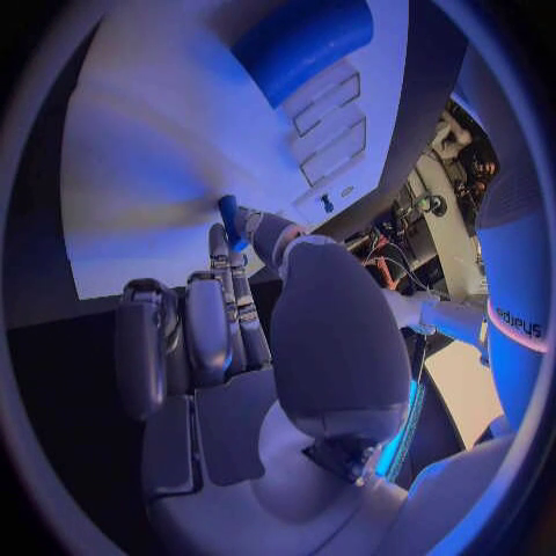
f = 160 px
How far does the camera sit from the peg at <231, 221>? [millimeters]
119 millimeters
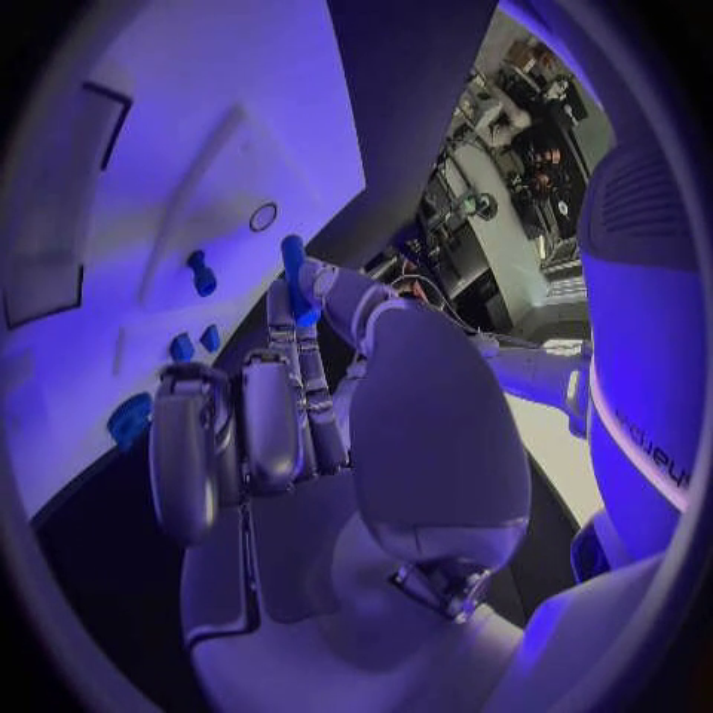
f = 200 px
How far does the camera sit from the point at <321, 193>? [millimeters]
155 millimeters
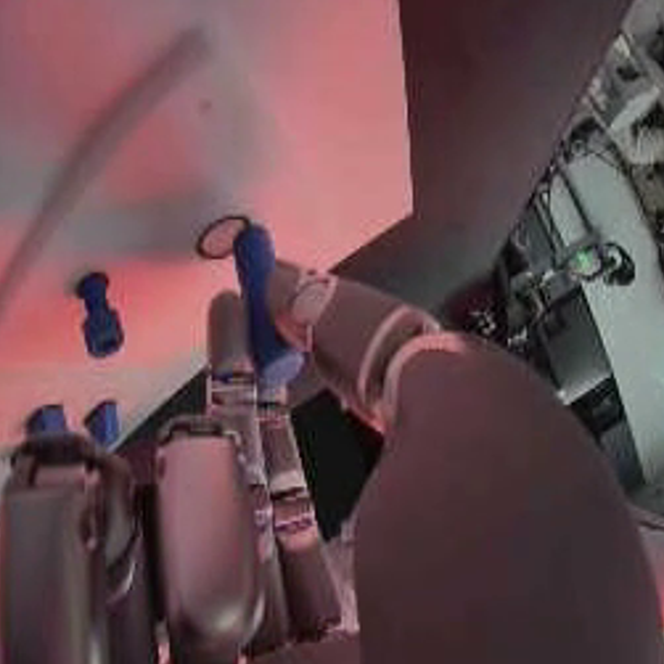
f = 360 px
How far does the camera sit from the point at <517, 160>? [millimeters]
239 millimeters
